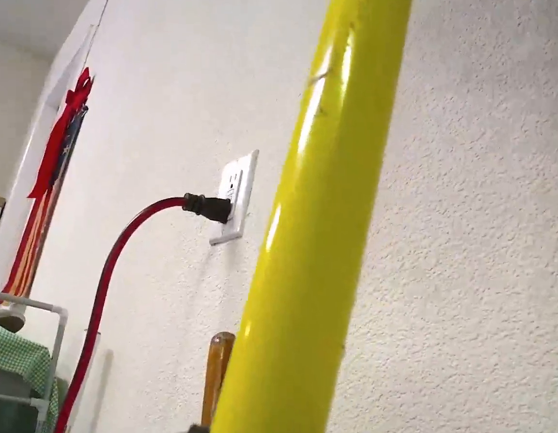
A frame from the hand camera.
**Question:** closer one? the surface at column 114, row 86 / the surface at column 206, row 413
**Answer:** surface at column 206, row 413

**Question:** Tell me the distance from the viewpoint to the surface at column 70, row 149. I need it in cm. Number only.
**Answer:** 164.4

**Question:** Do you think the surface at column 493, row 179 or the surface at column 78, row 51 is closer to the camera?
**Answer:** surface at column 493, row 179

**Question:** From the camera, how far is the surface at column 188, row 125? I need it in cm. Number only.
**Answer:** 82.1

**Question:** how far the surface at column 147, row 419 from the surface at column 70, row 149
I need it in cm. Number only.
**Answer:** 131.2

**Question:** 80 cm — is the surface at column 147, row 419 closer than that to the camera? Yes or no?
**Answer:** Yes

